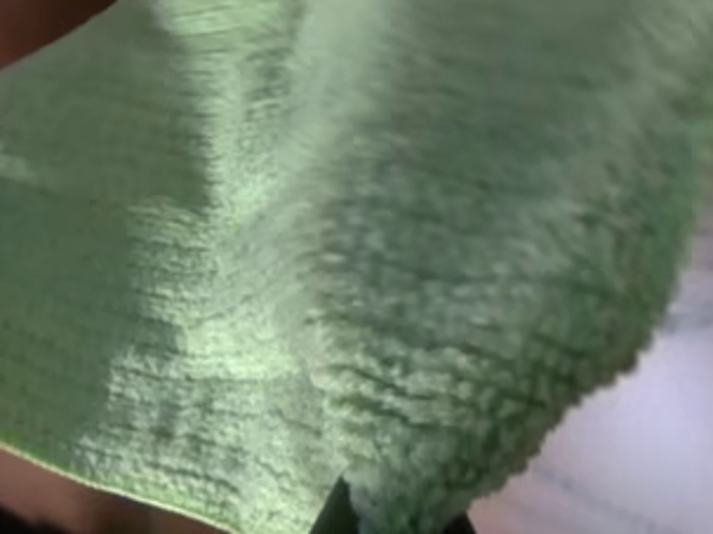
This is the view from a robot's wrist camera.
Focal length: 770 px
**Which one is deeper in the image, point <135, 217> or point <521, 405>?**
point <135, 217>

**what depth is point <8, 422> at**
207mm

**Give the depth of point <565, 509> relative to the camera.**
247mm

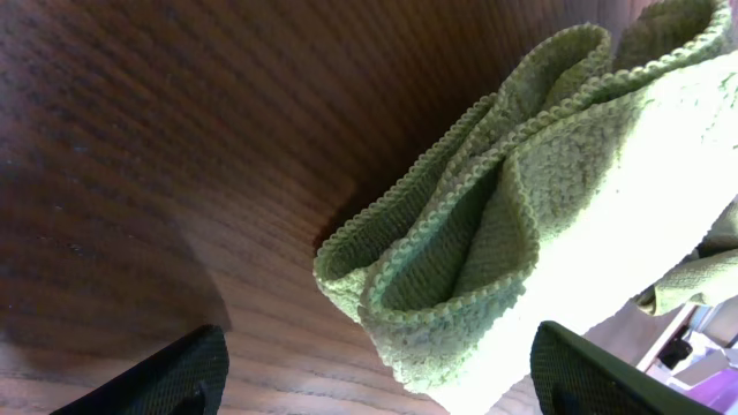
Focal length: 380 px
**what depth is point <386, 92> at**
95mm

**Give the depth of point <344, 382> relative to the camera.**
152mm

